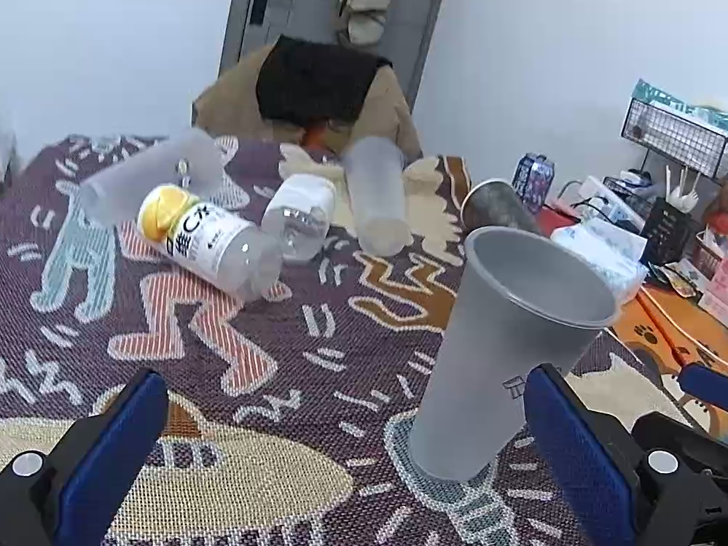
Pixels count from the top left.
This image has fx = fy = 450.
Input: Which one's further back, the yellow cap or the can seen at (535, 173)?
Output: the can
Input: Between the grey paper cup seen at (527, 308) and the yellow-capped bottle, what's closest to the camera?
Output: the grey paper cup
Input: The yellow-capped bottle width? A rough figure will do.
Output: about 2 inches
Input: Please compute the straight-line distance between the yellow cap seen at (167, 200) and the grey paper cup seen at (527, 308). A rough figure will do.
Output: about 12 inches
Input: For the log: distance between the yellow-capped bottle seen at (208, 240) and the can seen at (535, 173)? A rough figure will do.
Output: about 21 inches
